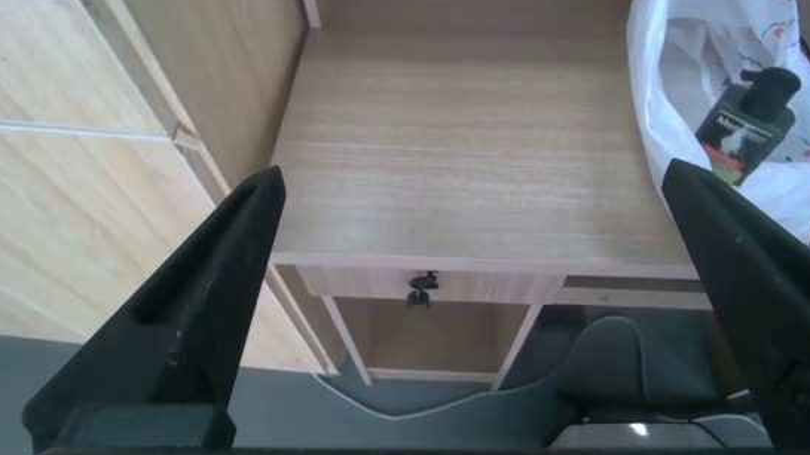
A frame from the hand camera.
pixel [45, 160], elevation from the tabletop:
0.058 m
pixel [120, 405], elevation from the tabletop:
0.337 m
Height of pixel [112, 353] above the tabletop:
0.332 m
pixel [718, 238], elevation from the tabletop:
0.316 m
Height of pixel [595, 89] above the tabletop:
0.000 m
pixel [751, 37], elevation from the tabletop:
0.055 m
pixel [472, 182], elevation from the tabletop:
0.000 m
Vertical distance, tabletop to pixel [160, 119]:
0.124 m
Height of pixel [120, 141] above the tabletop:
0.096 m
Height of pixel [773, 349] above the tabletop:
0.321 m
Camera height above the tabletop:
0.408 m
